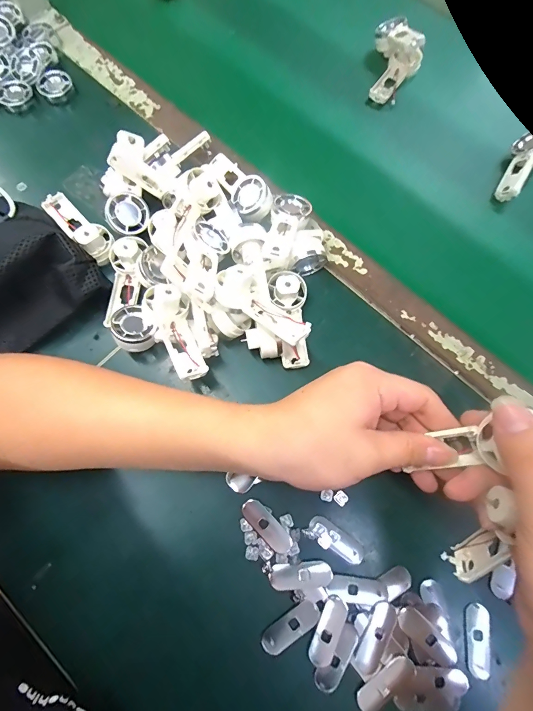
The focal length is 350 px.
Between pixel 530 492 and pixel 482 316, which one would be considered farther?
pixel 482 316

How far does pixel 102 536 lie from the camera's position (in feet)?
0.98

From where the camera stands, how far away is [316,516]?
302 mm

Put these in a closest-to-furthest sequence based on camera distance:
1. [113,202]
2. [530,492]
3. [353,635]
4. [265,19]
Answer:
1. [530,492]
2. [353,635]
3. [113,202]
4. [265,19]

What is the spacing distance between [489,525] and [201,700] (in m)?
0.25

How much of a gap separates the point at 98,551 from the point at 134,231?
0.964ft

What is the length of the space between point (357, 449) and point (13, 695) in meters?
0.26

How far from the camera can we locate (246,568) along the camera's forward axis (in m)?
0.29

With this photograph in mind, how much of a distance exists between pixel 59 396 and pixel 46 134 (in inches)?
13.45

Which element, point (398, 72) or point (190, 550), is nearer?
point (190, 550)

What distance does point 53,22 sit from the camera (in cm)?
44.5

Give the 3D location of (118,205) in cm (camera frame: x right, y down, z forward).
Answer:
(-14.5, -14.7, 34.4)

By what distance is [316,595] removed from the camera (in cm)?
28.4

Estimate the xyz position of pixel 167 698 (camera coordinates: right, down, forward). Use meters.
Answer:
(-0.077, 0.266, 0.273)

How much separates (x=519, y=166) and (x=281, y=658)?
54.3 cm

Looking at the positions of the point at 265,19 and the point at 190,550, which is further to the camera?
the point at 265,19

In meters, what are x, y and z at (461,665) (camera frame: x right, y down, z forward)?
(0.152, 0.242, 0.274)

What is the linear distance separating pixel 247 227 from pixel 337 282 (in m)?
0.11

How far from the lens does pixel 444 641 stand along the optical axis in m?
0.28

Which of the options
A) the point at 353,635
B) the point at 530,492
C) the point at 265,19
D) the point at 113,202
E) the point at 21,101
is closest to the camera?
the point at 530,492

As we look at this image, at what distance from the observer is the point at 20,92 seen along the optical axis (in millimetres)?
405

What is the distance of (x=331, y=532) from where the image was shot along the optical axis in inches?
11.72

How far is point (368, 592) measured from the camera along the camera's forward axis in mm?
285
